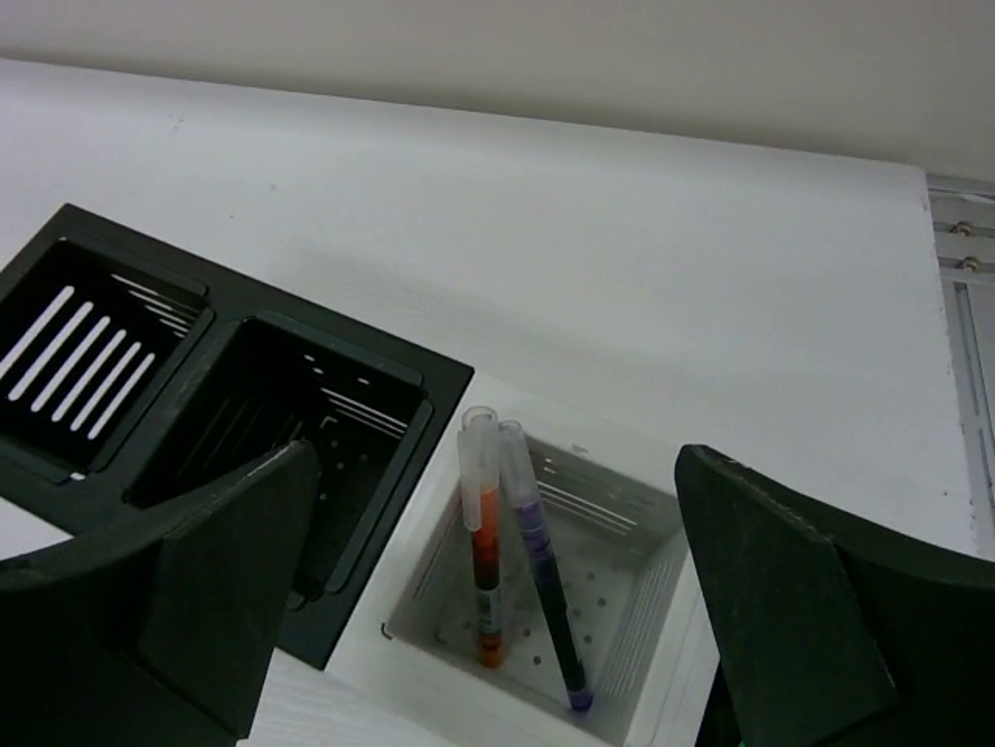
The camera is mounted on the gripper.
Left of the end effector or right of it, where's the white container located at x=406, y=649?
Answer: left
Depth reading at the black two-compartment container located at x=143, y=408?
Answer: 210mm
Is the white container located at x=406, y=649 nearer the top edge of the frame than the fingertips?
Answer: no
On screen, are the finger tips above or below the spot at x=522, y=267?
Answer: below
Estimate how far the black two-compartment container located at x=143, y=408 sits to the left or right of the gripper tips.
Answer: left: 121mm
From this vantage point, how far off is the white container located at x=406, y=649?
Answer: 176mm
